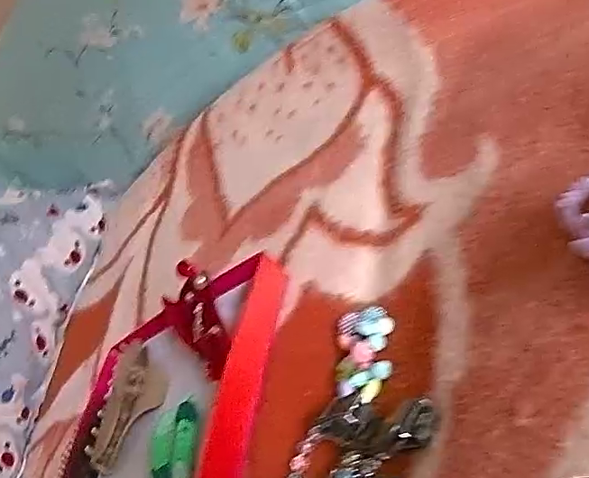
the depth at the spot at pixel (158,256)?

I'd say 0.583 meters.

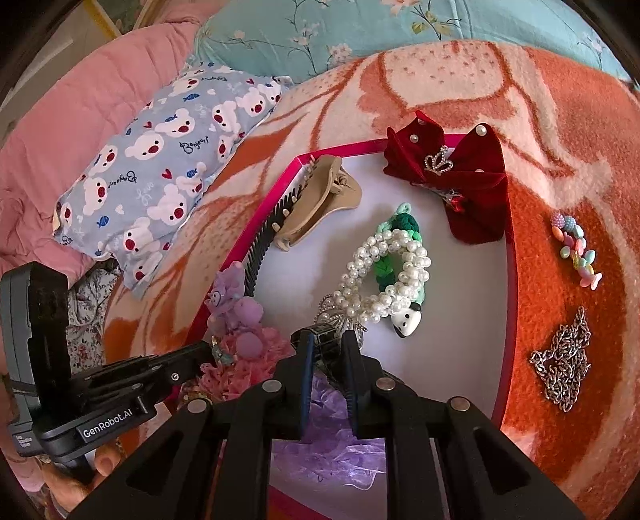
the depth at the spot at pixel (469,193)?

I'd say 0.134 meters.

